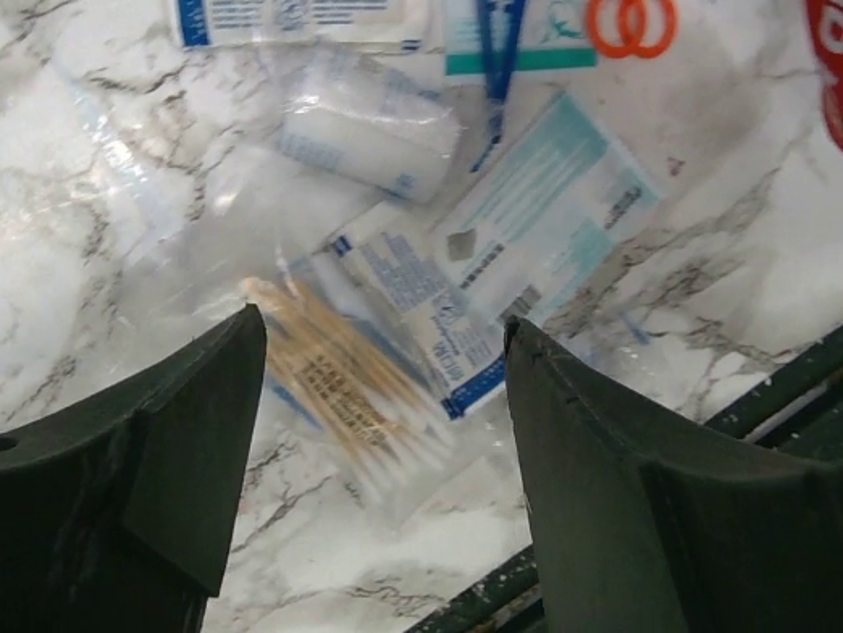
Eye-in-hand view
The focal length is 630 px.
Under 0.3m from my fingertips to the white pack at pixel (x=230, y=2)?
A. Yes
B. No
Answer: A.
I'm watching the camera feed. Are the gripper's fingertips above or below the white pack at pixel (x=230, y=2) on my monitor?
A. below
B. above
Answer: A.
